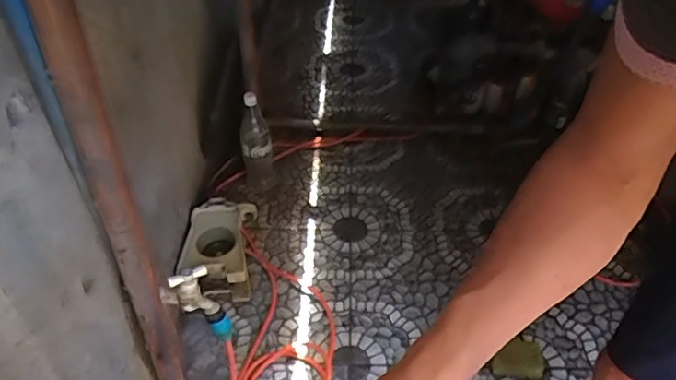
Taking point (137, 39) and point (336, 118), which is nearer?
point (137, 39)

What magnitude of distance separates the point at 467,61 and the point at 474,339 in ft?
4.883

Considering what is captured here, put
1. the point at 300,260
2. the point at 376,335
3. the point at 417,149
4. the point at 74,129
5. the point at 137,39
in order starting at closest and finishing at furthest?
the point at 74,129 < the point at 137,39 < the point at 376,335 < the point at 300,260 < the point at 417,149

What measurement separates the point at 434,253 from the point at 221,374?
0.611 metres

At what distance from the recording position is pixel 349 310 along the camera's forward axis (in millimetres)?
1301

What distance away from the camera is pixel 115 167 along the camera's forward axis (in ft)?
2.055

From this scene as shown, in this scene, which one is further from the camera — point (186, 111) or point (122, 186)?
point (186, 111)

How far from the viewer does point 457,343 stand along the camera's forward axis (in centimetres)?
36.6

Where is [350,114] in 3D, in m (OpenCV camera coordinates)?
(0.043, -0.260, 1.864)

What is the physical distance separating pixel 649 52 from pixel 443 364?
0.768ft

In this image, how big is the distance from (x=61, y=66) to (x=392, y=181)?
117.4cm

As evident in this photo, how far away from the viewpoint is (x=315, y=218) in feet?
4.973

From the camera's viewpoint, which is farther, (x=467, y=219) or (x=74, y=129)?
(x=467, y=219)

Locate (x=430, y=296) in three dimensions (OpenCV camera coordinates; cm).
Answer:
(22.7, 26.0, 131.4)

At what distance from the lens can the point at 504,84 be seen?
1.748 metres

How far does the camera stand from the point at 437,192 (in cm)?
158.7

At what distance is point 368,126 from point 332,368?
34.32 inches

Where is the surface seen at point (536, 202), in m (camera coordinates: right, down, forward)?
(0.149, 0.009, 0.404)

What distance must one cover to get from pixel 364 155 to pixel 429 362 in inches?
53.07

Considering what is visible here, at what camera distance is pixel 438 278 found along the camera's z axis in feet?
4.457

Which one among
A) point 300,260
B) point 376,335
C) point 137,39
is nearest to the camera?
point 137,39

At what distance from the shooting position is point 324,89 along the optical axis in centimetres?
194.6

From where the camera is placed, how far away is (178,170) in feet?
4.379
